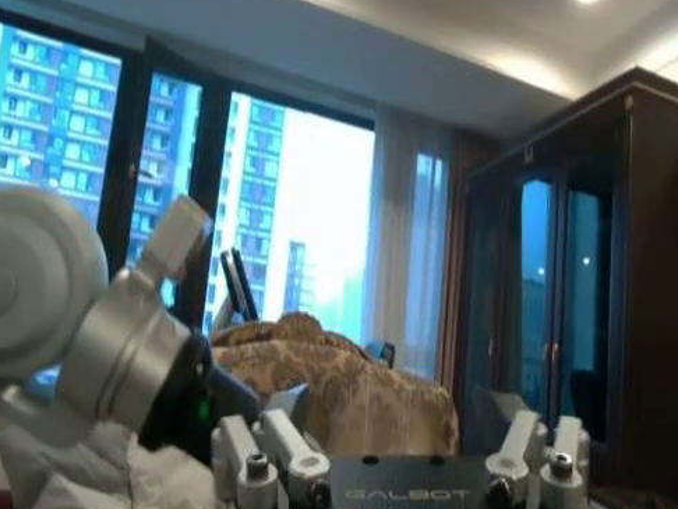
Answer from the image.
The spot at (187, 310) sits 320 centimetres from the camera.
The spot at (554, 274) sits 232 centimetres from the camera.
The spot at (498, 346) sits 283 centimetres from the camera.
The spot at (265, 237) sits 340 centimetres from the camera.
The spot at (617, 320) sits 191 centimetres from the camera.
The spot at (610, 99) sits 208 centimetres from the camera.
